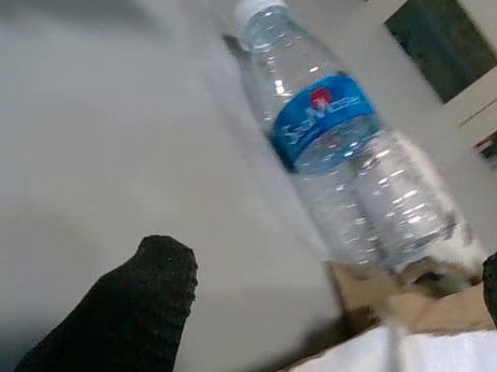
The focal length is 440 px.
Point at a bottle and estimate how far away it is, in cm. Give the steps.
Pixel: (377, 213)
Endpoints: (280, 157), (371, 103)
Size in pixels = sqrt((371 - 280)^2 + (157 - 103)^2) = 106 px
Real size ≈ 5.1 cm
Depth = focal length * real size / size in pixels = 440 * 5.1 / 106 = 21.2 cm
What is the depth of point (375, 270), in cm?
20.4
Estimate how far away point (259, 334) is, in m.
0.137
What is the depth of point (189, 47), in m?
0.203
